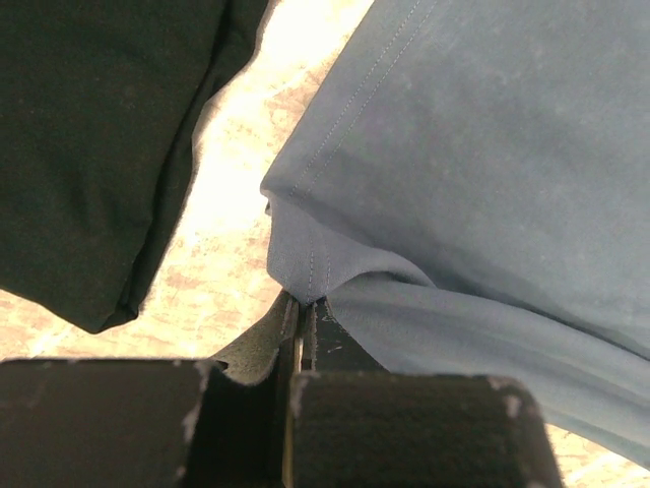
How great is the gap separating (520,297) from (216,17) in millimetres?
195

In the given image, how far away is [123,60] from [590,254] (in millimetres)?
232

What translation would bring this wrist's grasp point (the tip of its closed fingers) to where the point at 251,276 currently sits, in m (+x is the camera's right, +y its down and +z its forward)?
(-0.032, -0.002, 0.060)

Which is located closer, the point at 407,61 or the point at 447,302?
the point at 407,61

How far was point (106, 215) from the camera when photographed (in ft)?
0.544

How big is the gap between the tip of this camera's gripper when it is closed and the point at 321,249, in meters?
0.025

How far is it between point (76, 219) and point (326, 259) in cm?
10.5

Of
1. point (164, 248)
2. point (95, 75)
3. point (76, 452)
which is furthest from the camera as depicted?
point (164, 248)

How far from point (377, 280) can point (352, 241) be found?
23mm

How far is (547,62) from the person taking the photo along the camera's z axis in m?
0.169

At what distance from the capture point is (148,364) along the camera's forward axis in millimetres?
34

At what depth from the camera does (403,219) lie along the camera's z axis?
198mm

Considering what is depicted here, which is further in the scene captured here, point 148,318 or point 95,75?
point 148,318

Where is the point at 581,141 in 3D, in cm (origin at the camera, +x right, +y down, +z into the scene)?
(11.9, -4.8, 18.2)

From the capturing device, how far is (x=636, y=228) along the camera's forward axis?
0.197m

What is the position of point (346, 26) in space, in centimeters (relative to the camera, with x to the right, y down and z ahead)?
(1.0, -9.2, 16.6)

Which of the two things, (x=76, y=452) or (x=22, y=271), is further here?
(x=22, y=271)

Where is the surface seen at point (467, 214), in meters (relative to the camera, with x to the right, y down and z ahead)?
(0.071, -0.016, 0.196)

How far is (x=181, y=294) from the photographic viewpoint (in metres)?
0.212

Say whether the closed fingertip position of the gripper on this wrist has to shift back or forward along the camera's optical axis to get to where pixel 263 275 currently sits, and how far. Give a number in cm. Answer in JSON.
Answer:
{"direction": "forward", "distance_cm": 6.0}

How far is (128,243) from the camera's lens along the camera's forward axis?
17.2 cm

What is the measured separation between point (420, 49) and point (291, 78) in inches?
2.23

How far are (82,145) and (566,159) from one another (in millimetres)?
213

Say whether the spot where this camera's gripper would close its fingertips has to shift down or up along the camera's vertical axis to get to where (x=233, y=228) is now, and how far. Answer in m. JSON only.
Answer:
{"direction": "up", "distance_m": 0.027}

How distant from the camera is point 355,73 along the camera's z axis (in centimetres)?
17.3

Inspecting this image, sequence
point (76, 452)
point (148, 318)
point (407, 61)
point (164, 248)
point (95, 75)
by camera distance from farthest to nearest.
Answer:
point (148, 318)
point (164, 248)
point (407, 61)
point (95, 75)
point (76, 452)

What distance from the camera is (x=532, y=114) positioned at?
0.582 feet
